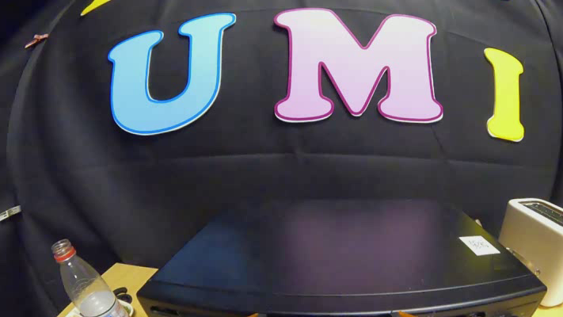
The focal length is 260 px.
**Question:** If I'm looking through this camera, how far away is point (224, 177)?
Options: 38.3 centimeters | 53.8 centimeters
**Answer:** 53.8 centimeters

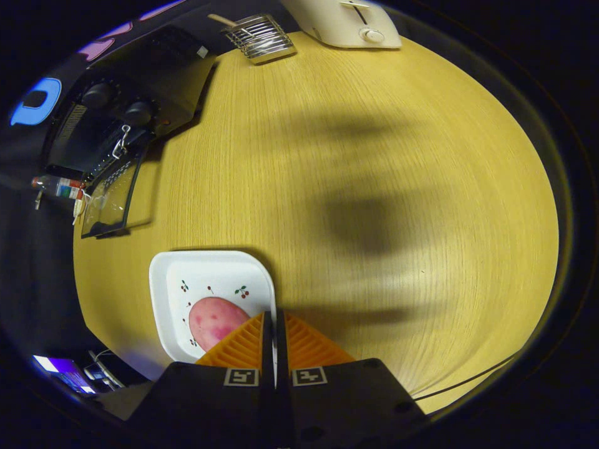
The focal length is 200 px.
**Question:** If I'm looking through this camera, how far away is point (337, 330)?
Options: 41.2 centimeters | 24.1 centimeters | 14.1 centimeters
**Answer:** 14.1 centimeters

